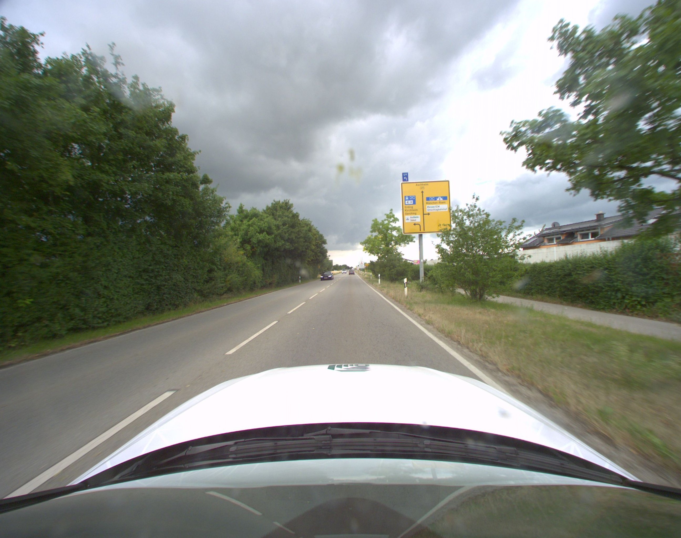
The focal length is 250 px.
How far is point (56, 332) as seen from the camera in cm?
672

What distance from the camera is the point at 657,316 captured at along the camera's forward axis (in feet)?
25.5

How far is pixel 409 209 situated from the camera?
17.5 m

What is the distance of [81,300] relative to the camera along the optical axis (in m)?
7.50

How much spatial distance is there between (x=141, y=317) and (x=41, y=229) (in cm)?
445

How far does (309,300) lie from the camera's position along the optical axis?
1311cm

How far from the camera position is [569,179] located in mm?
4190

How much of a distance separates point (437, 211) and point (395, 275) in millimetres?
9090

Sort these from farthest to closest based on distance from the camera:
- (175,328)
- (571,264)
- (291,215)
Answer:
(291,215), (571,264), (175,328)

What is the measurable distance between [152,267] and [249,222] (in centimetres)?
1275

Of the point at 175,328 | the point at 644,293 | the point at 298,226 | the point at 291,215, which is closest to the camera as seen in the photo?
the point at 175,328

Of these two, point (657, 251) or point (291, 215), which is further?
point (291, 215)

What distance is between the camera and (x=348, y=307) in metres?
10.2

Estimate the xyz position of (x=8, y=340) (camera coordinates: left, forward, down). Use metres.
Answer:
(7.79, 5.89, 1.65)

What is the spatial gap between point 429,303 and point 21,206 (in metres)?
11.9

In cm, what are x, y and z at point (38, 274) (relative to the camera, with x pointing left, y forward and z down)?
(770, 640, 18)

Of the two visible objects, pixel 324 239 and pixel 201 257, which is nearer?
pixel 201 257

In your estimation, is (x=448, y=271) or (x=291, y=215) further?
(x=291, y=215)

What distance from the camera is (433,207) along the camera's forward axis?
1748 cm

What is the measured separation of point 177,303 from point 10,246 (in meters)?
5.78

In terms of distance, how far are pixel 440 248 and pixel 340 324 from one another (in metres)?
4.68

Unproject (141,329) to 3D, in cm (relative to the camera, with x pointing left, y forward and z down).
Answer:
(644, 805, 194)

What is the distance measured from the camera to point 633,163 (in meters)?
2.99
